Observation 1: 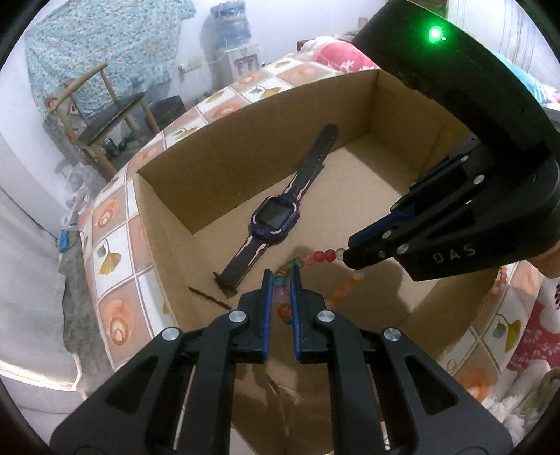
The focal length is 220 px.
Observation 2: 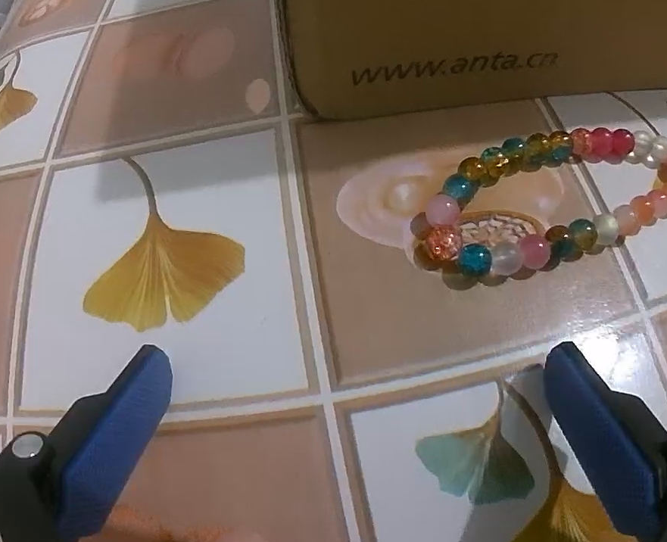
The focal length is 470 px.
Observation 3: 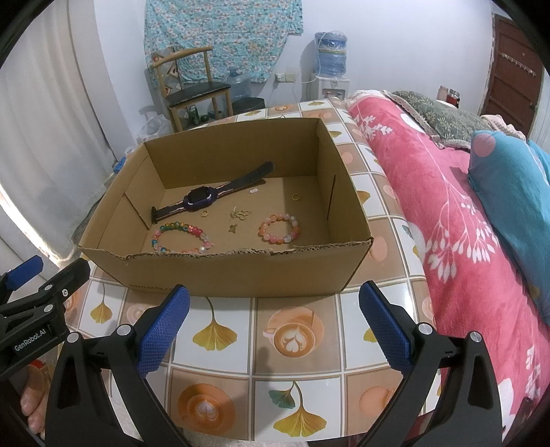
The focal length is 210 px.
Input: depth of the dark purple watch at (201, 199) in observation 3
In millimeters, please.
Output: 322
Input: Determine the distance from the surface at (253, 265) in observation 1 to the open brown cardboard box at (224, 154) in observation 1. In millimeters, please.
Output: 111
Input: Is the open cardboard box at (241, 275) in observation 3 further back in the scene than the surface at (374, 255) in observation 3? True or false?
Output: False
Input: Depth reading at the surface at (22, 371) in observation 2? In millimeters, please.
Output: 118
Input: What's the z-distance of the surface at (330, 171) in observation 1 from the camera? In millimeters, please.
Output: 259
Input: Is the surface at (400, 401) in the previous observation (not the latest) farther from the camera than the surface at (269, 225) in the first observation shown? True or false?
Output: False
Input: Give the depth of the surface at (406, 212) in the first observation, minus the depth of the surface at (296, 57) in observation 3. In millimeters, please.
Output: -1209
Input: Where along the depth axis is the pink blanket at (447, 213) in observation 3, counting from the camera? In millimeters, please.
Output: 252
